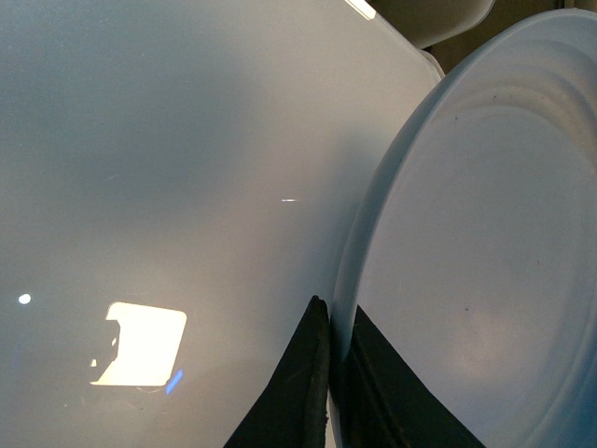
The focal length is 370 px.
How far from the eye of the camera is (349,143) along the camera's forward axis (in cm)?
47.1

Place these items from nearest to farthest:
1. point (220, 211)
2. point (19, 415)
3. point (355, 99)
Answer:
point (19, 415), point (220, 211), point (355, 99)

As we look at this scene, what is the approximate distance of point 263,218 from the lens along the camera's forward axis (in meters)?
0.398

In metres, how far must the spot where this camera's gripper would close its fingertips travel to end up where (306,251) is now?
0.329

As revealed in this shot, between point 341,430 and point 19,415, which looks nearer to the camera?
point 341,430

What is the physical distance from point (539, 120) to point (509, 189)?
32mm

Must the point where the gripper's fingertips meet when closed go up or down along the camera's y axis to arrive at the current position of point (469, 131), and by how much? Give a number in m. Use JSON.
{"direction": "up", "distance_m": 0.056}

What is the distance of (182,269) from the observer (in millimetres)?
345

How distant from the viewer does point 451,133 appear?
0.410ft

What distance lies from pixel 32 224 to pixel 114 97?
4.79 inches

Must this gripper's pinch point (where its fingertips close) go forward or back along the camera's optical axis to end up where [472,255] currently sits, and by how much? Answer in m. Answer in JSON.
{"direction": "forward", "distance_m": 0.034}

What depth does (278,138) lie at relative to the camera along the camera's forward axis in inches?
16.10

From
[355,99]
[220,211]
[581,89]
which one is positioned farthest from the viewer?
[355,99]

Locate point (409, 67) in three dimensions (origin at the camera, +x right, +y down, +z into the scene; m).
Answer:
(0.163, -0.237, 0.542)

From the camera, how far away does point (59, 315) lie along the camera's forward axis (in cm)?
28.7

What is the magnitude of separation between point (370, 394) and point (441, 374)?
3.19 inches

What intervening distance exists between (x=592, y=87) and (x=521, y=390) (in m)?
0.132

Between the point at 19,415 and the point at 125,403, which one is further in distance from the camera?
the point at 125,403

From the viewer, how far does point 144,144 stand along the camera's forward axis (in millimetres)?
327

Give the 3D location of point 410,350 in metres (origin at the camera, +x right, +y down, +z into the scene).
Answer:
(0.038, 0.041, 0.126)

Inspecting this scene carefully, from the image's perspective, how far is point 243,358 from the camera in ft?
1.252

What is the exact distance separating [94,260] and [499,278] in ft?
0.955

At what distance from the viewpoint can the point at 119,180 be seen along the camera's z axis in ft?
1.031

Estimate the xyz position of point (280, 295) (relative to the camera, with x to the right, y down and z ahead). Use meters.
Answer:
(-0.019, 0.072, 0.409)

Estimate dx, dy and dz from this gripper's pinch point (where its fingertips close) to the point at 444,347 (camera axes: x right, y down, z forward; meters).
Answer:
(0.044, 0.021, 0.032)

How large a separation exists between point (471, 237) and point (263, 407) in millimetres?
103

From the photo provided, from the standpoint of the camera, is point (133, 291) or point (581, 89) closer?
point (581, 89)
